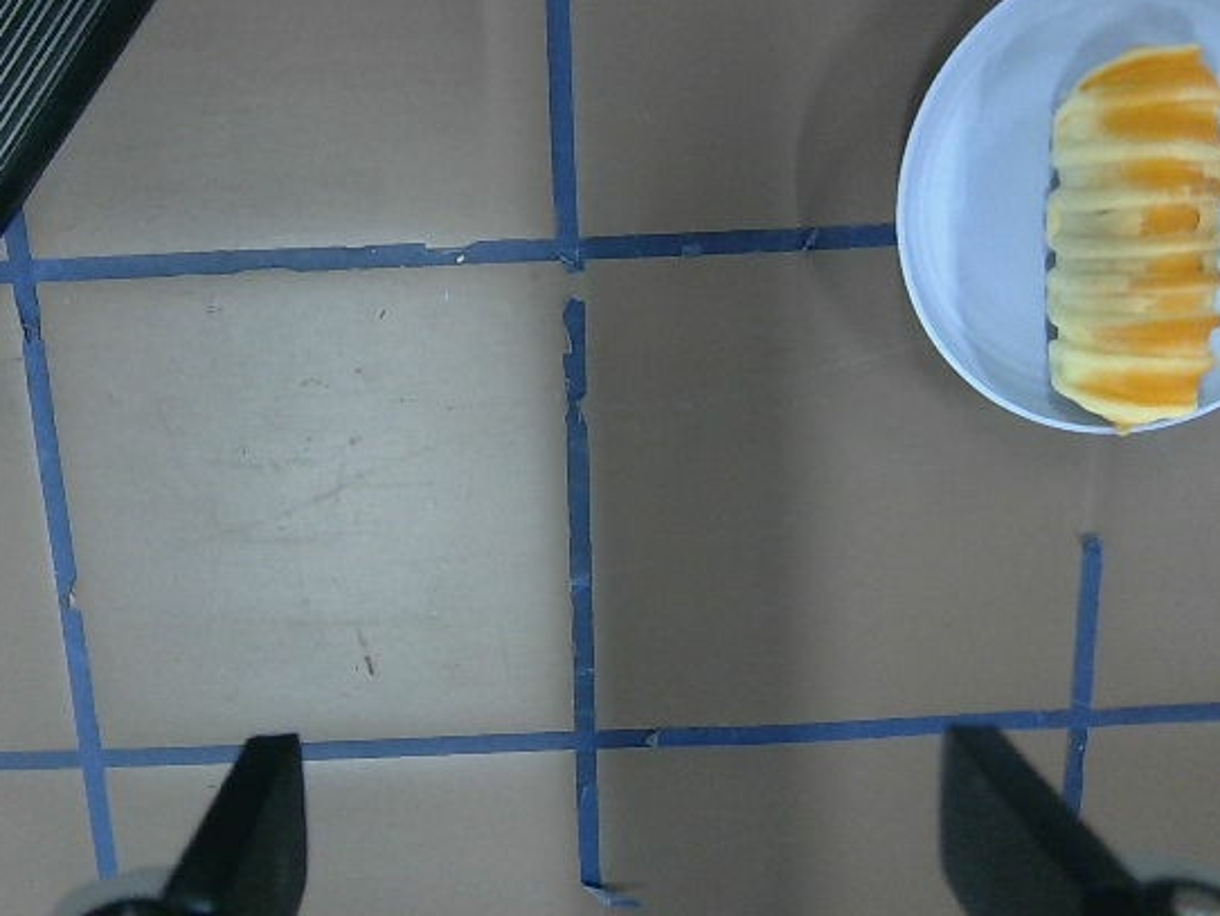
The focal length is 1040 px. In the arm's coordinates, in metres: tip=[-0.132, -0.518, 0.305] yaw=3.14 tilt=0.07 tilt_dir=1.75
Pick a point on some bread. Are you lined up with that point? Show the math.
Bread: pixel (1142, 232)
Going straight down, the gripper lands at: (556, 385)
Error right in the picture ≈ 0.228 m
Error up in the picture ≈ 0.062 m
Picture right, in the arm's axes = (cos(yaw), sin(yaw)) = (cos(3.14), sin(3.14)) = (-1.000, 0.002)
Picture up, in the arm's axes = (-sin(yaw), cos(yaw)) = (-0.002, -1.000)
Move = error right × picture right + error up × picture up = 0.228 × (-1.000, 0.002) + 0.062 × (-0.002, -1.000) = (-0.228, -0.062) m
New position = tip + move = (-0.132, -0.518) + (-0.228, -0.062) = (-0.360, -0.580) m
Length of the move = √((-0.228)² + (-0.062)²) = 0.236 m
Lined up (within 0.02 m)? 0.236 ≥ 0.02, so no
